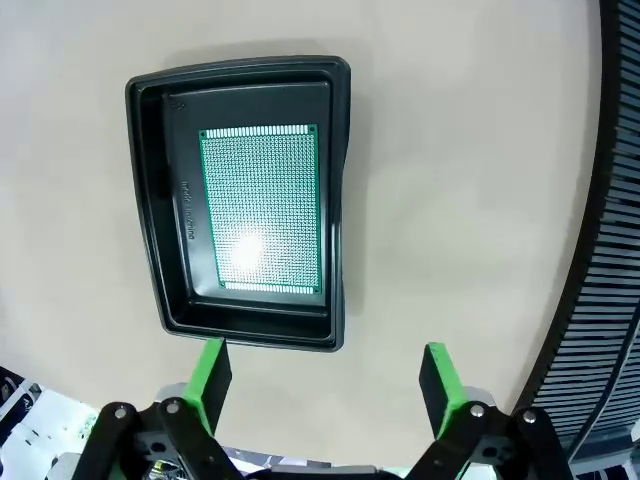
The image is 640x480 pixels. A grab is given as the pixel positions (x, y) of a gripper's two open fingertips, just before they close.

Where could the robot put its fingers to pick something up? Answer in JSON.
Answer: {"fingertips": [[302, 254], [377, 320]]}

